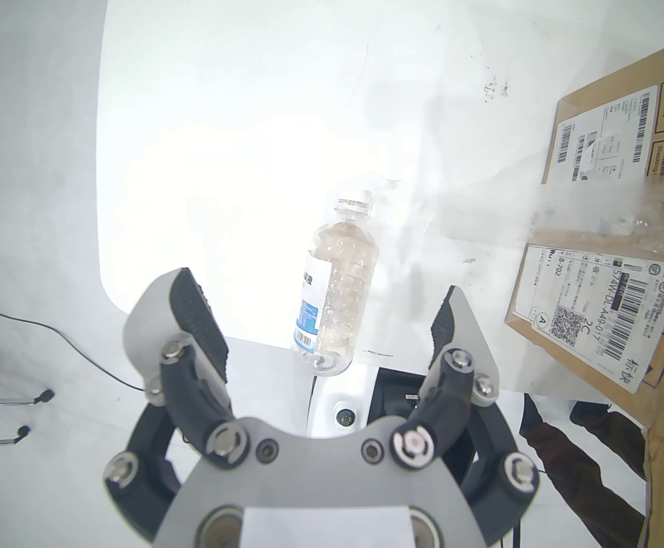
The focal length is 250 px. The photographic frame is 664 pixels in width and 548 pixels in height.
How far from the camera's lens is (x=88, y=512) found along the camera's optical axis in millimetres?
1332

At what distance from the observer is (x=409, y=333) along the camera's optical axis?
28.9 cm

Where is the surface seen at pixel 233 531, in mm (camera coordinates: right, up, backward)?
(-18, -53, -48)

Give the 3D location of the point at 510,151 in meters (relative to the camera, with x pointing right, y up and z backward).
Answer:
(0.185, 0.122, -0.234)

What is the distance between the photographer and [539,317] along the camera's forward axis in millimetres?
234

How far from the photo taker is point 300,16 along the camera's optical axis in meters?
0.220

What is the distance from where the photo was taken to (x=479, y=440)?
0.074 meters

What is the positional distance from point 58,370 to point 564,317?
1.780 m

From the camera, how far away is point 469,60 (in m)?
0.217

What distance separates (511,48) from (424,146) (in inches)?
4.76

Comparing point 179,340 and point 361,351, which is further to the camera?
point 361,351

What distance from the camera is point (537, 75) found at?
21.4 centimetres

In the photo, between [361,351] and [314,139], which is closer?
[314,139]

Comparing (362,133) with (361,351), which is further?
(361,351)

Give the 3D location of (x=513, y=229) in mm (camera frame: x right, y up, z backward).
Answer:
(199, 47, -251)

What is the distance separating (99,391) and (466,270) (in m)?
1.574

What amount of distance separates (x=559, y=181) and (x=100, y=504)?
7.804 ft

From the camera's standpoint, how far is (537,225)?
247 millimetres

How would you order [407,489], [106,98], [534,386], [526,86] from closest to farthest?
[407,489]
[526,86]
[106,98]
[534,386]

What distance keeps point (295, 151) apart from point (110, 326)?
122.2 cm

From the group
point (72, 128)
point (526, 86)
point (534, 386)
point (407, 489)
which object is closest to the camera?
point (407, 489)

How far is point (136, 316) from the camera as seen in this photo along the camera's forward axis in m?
0.087

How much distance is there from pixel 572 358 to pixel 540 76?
262mm
